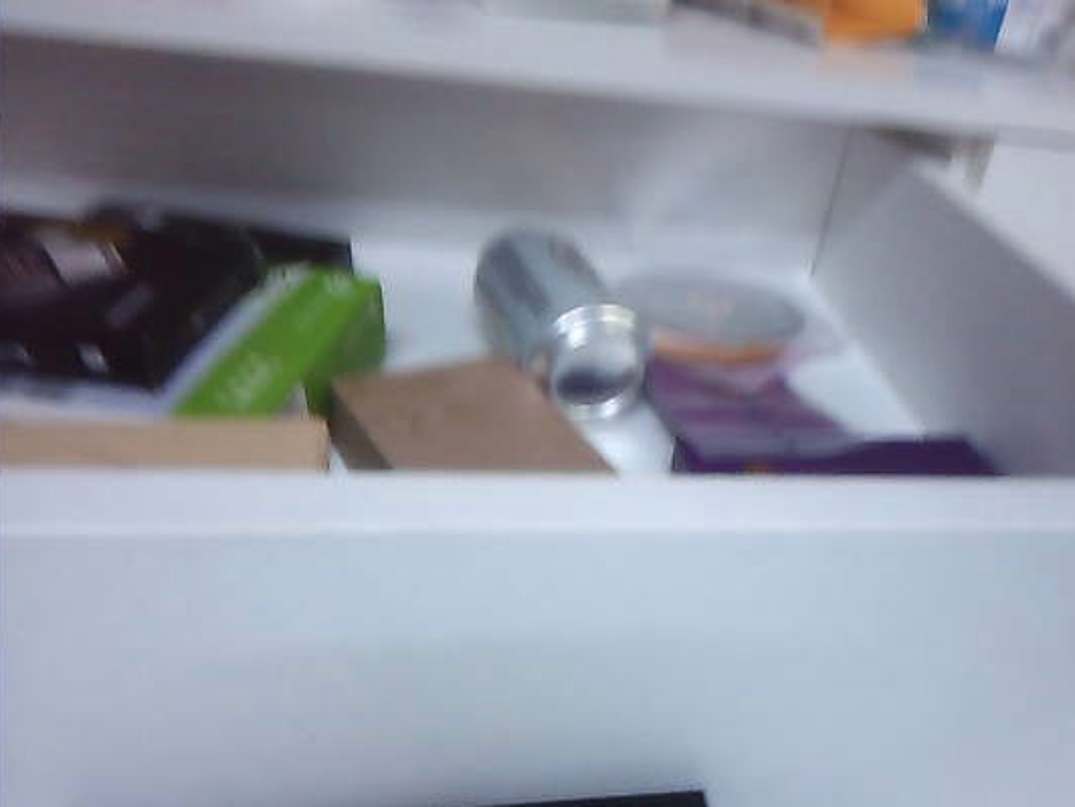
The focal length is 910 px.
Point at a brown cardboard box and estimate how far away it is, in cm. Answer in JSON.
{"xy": [479, 415], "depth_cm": 39.1}
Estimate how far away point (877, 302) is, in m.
0.552
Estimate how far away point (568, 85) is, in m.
0.443
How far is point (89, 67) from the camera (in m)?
0.501
